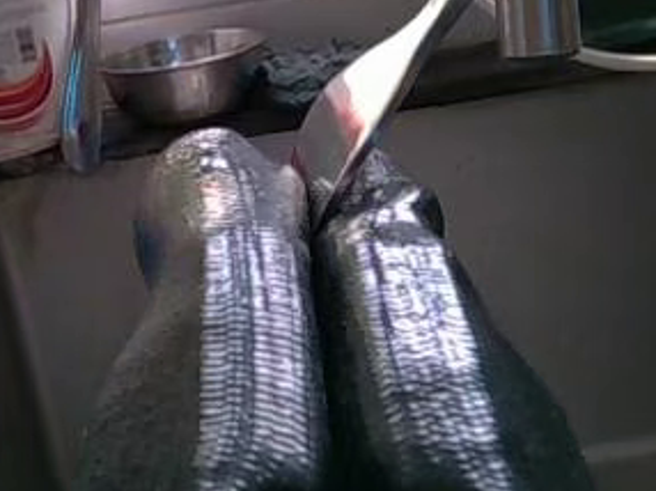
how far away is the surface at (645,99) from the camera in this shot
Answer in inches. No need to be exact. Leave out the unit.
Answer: 18
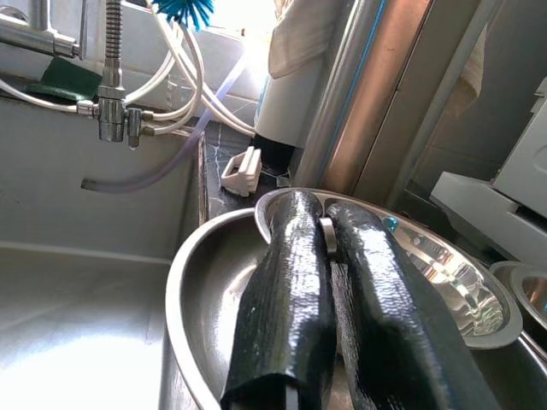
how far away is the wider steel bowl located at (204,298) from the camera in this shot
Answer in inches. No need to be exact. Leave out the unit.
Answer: 6
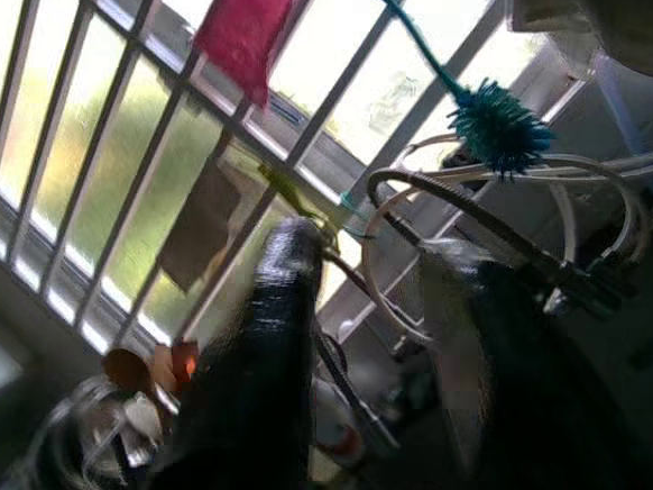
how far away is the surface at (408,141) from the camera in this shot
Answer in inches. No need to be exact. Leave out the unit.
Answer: 23
